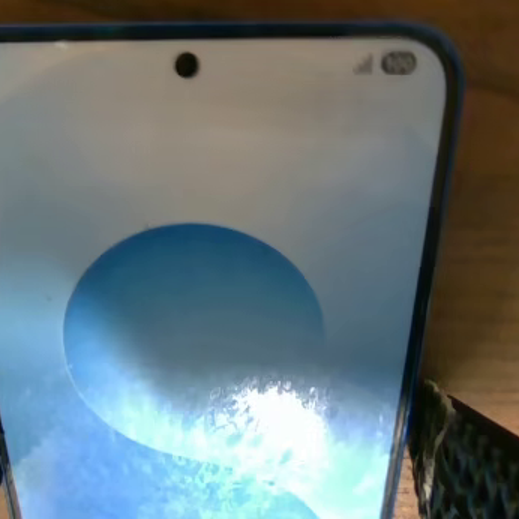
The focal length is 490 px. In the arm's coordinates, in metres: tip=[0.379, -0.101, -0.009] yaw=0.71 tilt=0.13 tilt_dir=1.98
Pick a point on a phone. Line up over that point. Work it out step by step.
Phone: pixel (194, 167)
Where the gripper would land: (207, 421)
Gap right in the picture ≈ -0.002 m
Gap up in the picture ≈ 0.051 m
Picture right, in the arm's axes = (cos(yaw), sin(yaw)) = (cos(0.71), sin(0.71)) = (0.758, 0.652)
Picture up, in the arm's axes = (-sin(yaw), cos(yaw)) = (-0.652, 0.758)
Move = gap right · picture right + gap up · picture up = -0.002 · (0.758, 0.652) + 0.051 · (-0.652, 0.758) = (-0.035, 0.037) m
New position = tip + move = (0.379, -0.101) + (-0.035, 0.037) = (0.344, -0.064) m
Distance to move = √((-0.035)² + 0.037²) = 0.051 m
Lined up to begin with (within 0.02 m)? 0.051 ≥ 0.02, so no
